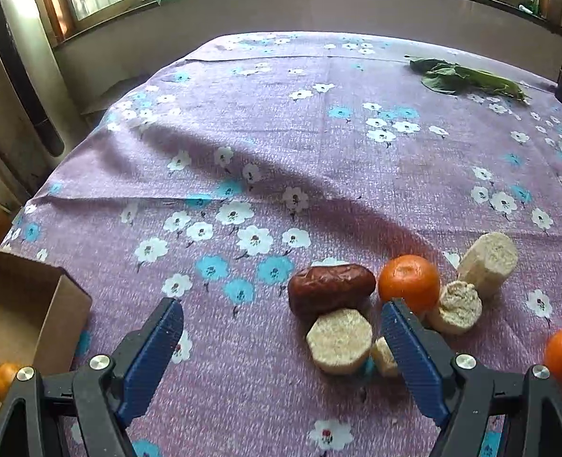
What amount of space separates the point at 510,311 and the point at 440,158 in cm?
15.0

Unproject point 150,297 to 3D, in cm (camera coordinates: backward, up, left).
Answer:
(-17.9, -4.7, 8.8)

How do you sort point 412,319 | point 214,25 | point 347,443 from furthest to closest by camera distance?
point 214,25 > point 347,443 > point 412,319

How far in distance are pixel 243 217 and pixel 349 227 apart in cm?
7.7

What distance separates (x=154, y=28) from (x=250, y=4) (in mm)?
520

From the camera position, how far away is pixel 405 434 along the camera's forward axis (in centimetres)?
11.1

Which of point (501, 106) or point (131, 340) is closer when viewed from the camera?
point (131, 340)

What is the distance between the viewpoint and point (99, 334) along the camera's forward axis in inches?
6.42

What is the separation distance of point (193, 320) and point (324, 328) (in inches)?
3.21

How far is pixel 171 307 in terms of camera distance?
0.105m

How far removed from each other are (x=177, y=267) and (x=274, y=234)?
0.233 feet

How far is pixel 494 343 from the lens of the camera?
0.126 m

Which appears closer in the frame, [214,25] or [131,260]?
[131,260]

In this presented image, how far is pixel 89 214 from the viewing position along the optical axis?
0.769 feet

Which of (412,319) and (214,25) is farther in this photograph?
(214,25)

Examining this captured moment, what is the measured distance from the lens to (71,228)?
22.8 centimetres

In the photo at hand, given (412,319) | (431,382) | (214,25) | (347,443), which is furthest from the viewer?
(214,25)

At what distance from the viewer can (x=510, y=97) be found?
0.302 m

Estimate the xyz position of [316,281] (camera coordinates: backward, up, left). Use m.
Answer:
(-0.145, -0.027, -0.018)

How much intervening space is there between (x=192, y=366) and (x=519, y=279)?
0.723 ft

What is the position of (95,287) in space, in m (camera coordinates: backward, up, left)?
(-0.187, -0.046, 0.141)

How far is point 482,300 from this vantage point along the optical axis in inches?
5.74

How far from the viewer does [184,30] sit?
107.9 centimetres
